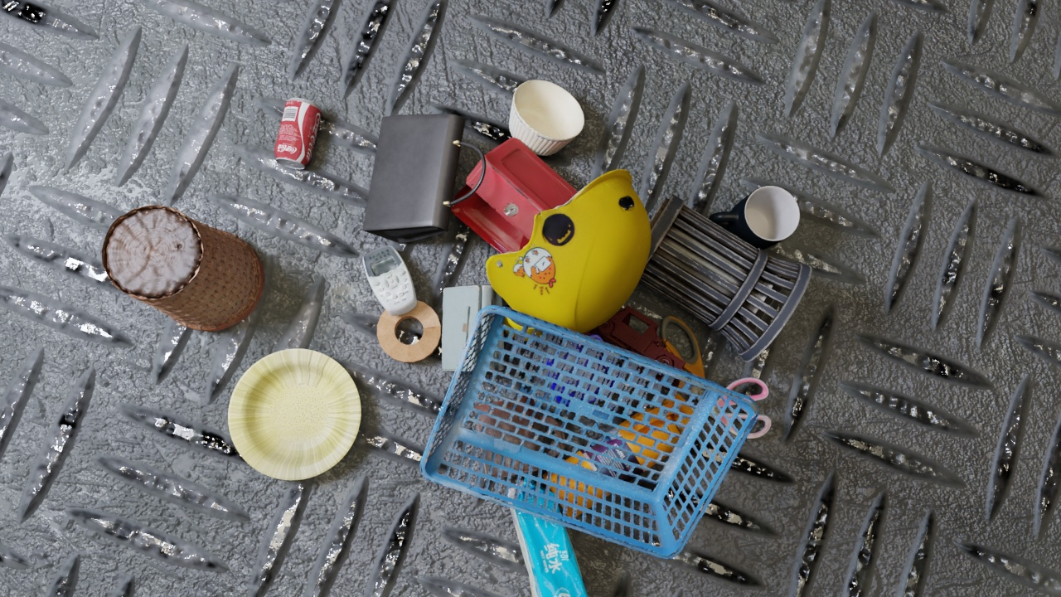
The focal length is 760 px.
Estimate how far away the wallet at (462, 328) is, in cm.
110.4
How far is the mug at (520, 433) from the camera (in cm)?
109.2
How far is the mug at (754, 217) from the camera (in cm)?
116.2
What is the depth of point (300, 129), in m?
1.120
